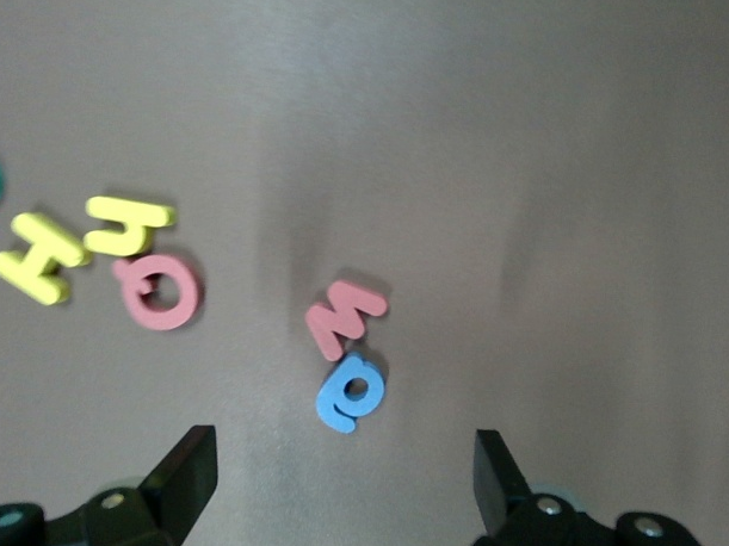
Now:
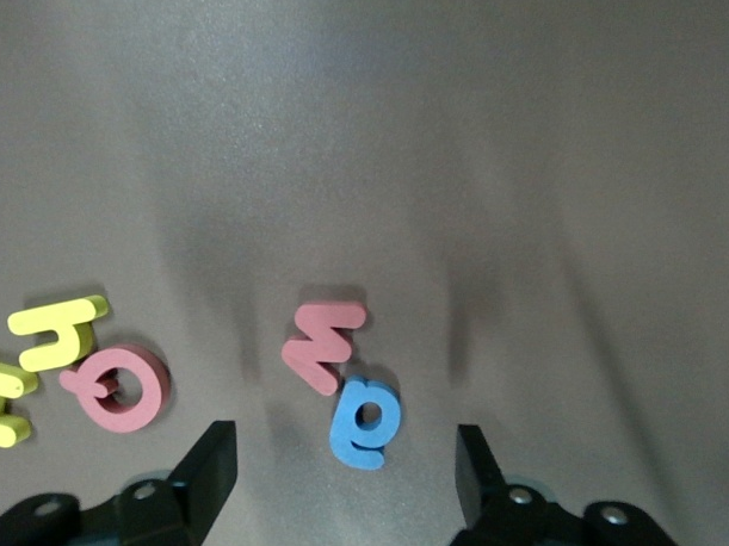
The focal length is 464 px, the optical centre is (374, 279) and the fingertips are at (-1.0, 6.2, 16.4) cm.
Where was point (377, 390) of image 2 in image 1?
[371, 371]
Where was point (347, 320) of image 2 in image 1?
[370, 306]
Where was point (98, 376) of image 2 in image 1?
[146, 274]
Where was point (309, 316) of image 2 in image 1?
[340, 292]
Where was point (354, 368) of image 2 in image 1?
[358, 347]
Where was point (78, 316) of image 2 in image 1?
[149, 219]
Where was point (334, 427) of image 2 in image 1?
[325, 388]
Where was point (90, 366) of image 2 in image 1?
[142, 264]
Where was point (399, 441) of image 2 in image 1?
[372, 417]
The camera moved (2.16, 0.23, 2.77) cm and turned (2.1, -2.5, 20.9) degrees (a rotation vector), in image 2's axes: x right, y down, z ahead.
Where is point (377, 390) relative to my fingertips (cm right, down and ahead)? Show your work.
Match in image 1: (371, 371)
Lens distortion: small
Without the rotation = (371, 371) rotated by (-2.1, 2.5, -20.9) degrees = (427, 380)
Disparity in x = 427 - 377 = 50 px
Pixels from centre = 427 - 374 = 53 px
Depth = (focal length * move right - pixels from centre * move ahead) / disparity = (464 * 2.16 - 53 * 2.77) / 50 = (1002.24 - 146.81) / 50 = 855.43 / 50 = 17.1 cm
Right of the camera = (x - centre x) * depth / focal length = (377 - 374) * 17.1 / 464 = 0.1 cm
Down from the camera = (y - centre y) * depth / focal length = (390 - 279) * 17.1 / 464 = 4.1 cm
From the fingertips = (right, down, depth) - fingertips = (0.1, 4.1, 17.1) - (-1.0, 6.2, 16.4) = (1.1, -2.1, 0.7) cm
Is that point where the fingertips would close? no
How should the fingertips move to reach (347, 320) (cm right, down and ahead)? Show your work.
Match in image 1: (370, 306)
Lens distortion: small
Without the rotation = (370, 306) rotated by (-2.1, 2.5, -20.9) degrees = (403, 319)
Disparity in x = 403 - 347 = 56 px
Pixels from centre = 403 - 374 = 29 px
Depth = (focal length * move right - pixels from centre * move ahead) / disparity = (464 * 2.16 - 29 * 2.77) / 56 = (1002.24 - 80.33) / 56 = 921.91 / 56 = 16.5 cm
Right of the camera = (x - centre x) * depth / focal length = (347 - 374) * 16.5 / 464 = -1.0 cm
Down from the camera = (y - centre y) * depth / focal length = (320 - 279) * 16.5 / 464 = 1.5 cm
From the fingertips = (right, down, depth) - fingertips = (-1.0, 1.5, 16.5) - (-1.0, 6.2, 16.4) = (0.0, -4.7, 0.1) cm
Is that point where the fingertips would close? no
